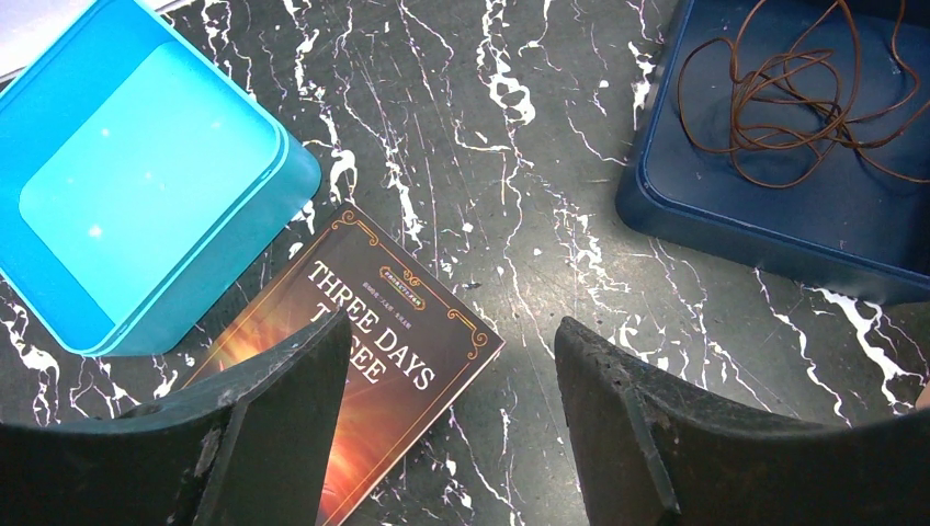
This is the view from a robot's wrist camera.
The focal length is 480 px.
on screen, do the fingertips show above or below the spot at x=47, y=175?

In the photo, the fingertips are below the spot at x=47, y=175.

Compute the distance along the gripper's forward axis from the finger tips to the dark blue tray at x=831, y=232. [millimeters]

Still 120 mm.

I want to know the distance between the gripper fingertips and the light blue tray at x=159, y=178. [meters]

approx 0.308 m

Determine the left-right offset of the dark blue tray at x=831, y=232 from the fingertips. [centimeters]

For the dark blue tray at x=831, y=232: 23.5 cm right.

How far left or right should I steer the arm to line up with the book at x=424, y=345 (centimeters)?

Something like 1.7 cm left.

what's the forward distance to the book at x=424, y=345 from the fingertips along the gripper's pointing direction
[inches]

Close to 2.7 in.

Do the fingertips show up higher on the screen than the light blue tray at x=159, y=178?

No.

